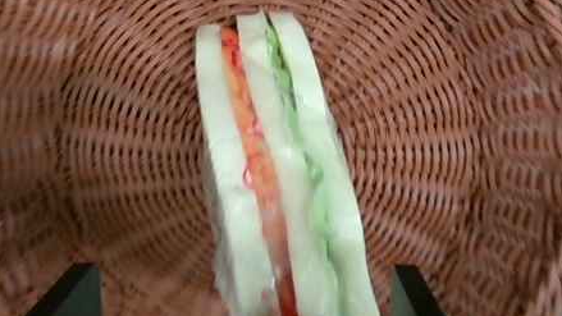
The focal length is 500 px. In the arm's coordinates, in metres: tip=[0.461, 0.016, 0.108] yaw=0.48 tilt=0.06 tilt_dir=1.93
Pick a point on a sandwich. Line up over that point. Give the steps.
Sandwich: pixel (279, 210)
Going straight down, the gripper lands at: (250, 263)
Error right in the picture: about 0.010 m
Error up in the picture: about 0.017 m
Picture right, in the arm's axes = (cos(yaw), sin(yaw)) = (cos(0.48), sin(0.48)) = (0.887, 0.462)
Picture up, in the arm's axes = (-sin(yaw), cos(yaw)) = (-0.462, 0.887)
Move = error right * picture right + error up * picture up = 0.010 * (0.887, 0.462) + 0.017 * (-0.462, 0.887) = (0.001, 0.020) m
New position = tip + move = (0.461, 0.016) + (0.001, 0.020) = (0.462, 0.036) m
Length of the move = sqrt(0.001^2 + 0.020^2) = 0.02002 m
Lined up to begin with (within 0.02 m)? 0.02002 >= 0.02, so no
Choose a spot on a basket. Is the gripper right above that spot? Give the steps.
Basket: pixel (488, 17)
Going straight down, the gripper lands at: (250, 263)
Error right in the picture: about 0.105 m
Error up in the picture: about 0.087 m
Picture right, in the arm's axes = (cos(yaw), sin(yaw)) = (cos(0.48), sin(0.48)) = (0.887, 0.462)
Picture up, in the arm's axes = (-sin(yaw), cos(yaw)) = (-0.462, 0.887)
Move = error right * picture right + error up * picture up = 0.105 * (0.887, 0.462) + 0.087 * (-0.462, 0.887) = (0.053, 0.126) m
New position = tip + move = (0.461, 0.016) + (0.053, 0.126) = (0.514, 0.142) m
Length of the move = sqrt(0.053^2 + 0.126^2) = 0.137 m
Lined up (within 0.02 m)? 0.137 >= 0.02, so no
